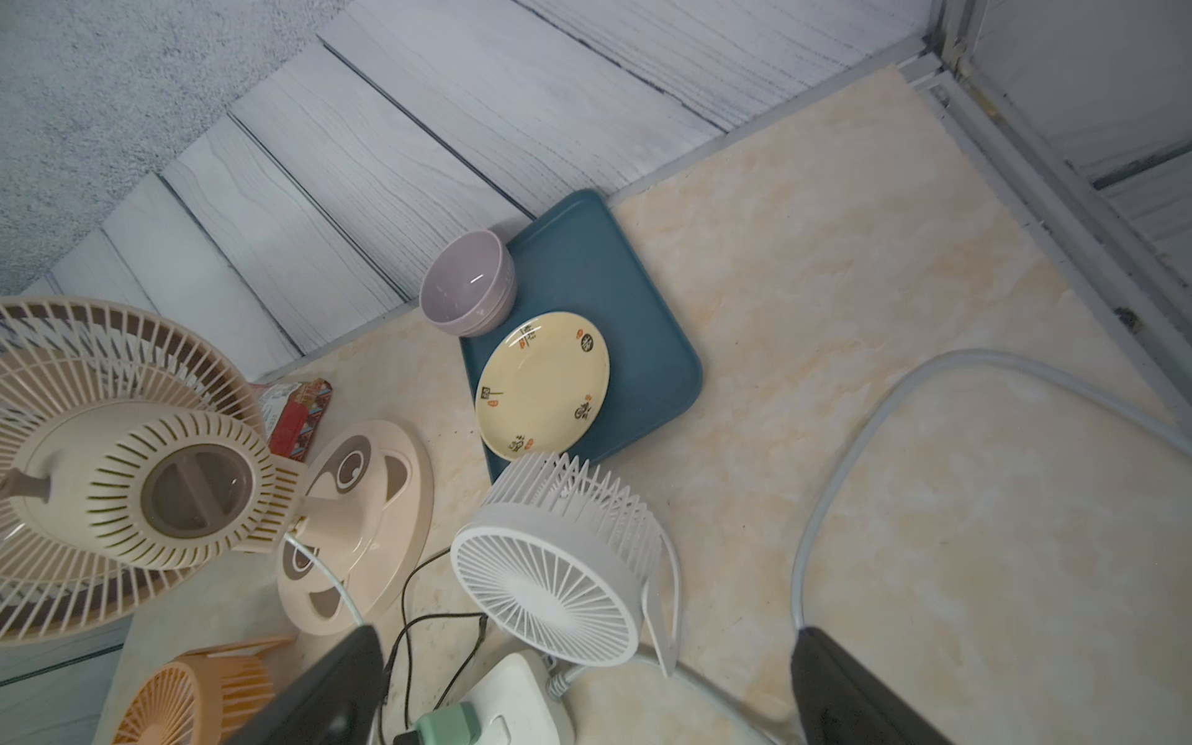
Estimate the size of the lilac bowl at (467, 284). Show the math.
True span ≈ 11.5 cm
Edges: (422, 310), (514, 264)
Span in pixels = √((514 − 422)² + (310 − 264)²) = 103 px
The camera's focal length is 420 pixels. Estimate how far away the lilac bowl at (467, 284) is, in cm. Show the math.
Distance from the camera = focal length × true span / span in pixels = 420 × 11.5 / 103 = 46.9 cm
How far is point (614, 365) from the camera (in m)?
0.388
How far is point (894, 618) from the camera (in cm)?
24.1
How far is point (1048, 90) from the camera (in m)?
0.313
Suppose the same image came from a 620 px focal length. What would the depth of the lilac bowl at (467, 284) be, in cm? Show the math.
Distance from the camera = focal length × true span / span in pixels = 620 × 11.5 / 103 = 69.2 cm
